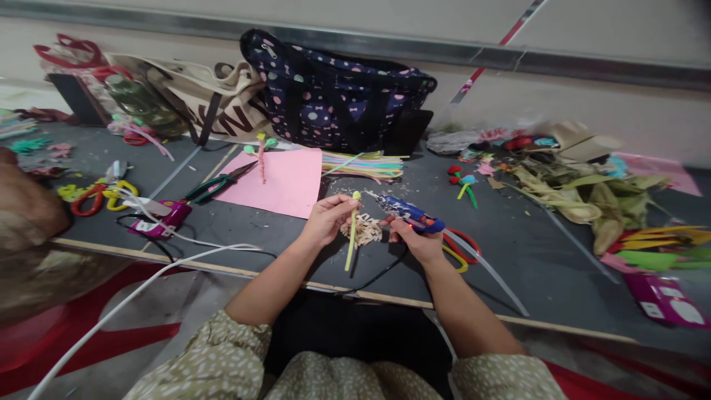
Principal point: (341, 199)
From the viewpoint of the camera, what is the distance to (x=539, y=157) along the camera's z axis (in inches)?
19.57

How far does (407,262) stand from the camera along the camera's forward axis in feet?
1.146

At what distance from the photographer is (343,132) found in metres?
0.423

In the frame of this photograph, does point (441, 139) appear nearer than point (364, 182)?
No

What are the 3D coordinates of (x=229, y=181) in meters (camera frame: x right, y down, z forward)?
(-0.279, -0.061, 0.438)

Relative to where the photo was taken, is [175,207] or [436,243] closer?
[436,243]

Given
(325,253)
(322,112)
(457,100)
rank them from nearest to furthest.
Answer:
(325,253)
(322,112)
(457,100)

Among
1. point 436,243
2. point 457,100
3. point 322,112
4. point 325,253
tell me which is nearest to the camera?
point 436,243

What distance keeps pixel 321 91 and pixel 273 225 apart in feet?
1.318

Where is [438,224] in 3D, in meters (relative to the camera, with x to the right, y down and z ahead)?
(0.131, 0.044, 0.236)

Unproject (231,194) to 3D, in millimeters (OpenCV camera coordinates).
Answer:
(-267, -17, 428)

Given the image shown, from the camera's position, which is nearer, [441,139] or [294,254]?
[294,254]

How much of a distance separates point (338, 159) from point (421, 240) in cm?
32.4

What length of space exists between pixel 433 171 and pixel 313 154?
13.49 inches

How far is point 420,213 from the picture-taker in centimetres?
24.1

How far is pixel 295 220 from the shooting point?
0.398 m

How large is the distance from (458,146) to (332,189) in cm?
39.7

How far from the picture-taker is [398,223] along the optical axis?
0.252 metres

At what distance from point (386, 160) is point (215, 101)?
18.35 inches

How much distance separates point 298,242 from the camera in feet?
0.921

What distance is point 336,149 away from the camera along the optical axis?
1.724 ft

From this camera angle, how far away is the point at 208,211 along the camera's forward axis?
40.3cm

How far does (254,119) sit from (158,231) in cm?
41.8
